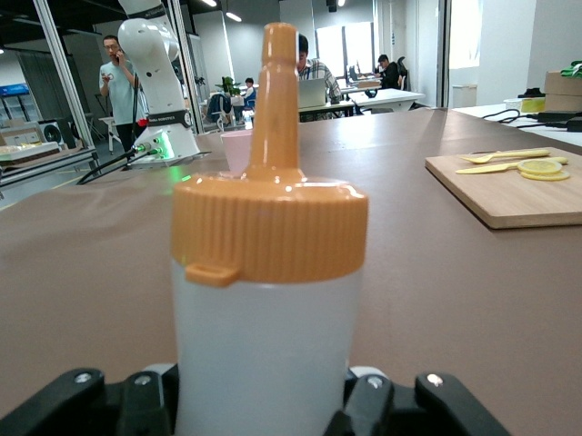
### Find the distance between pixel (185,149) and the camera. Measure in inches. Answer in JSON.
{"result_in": 43.0}

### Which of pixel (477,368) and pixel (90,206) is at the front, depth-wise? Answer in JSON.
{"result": "pixel (477,368)"}

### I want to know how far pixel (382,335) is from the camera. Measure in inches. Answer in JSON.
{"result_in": 10.4}

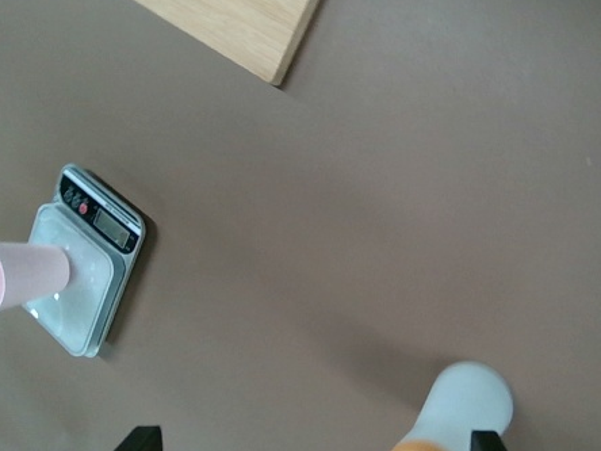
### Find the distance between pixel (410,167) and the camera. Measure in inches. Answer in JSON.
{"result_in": 17.9}

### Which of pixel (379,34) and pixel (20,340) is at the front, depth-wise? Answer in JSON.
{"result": "pixel (379,34)"}

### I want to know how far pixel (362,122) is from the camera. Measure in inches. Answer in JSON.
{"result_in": 18.7}

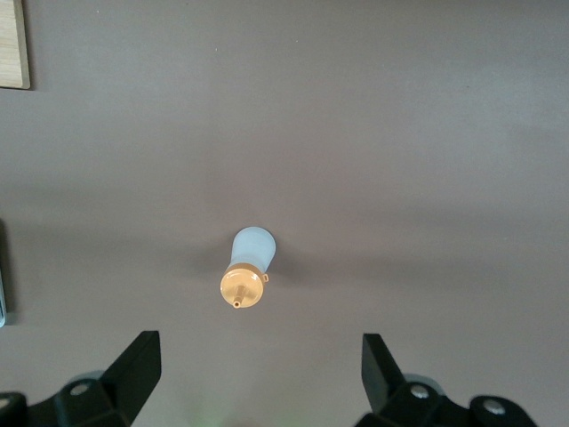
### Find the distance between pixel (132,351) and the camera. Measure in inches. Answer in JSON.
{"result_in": 5.1}

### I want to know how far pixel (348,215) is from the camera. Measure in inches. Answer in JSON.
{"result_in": 22.0}

